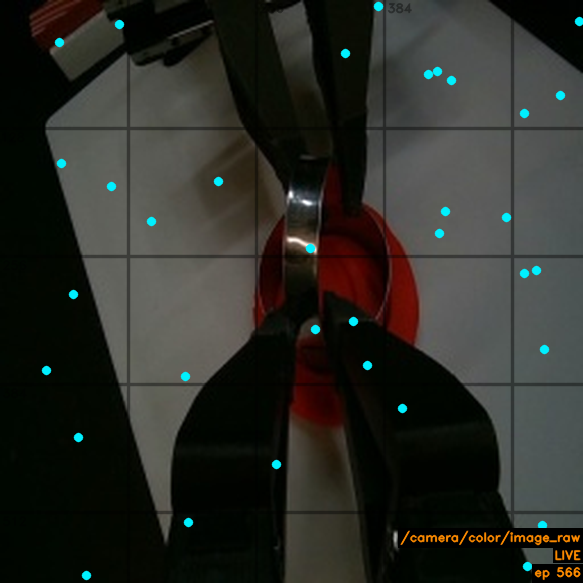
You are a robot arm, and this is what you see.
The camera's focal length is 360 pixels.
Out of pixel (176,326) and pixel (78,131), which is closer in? pixel (176,326)
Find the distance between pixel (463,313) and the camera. around 5.9 inches
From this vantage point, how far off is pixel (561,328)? around 5.5 inches
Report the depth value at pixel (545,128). around 6.6 inches
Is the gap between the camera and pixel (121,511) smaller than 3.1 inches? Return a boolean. false
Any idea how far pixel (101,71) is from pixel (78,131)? around 1.6 inches
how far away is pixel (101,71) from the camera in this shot around 9.8 inches
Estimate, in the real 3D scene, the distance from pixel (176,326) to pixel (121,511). around 2.6 inches
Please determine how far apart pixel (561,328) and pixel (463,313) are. around 1.4 inches
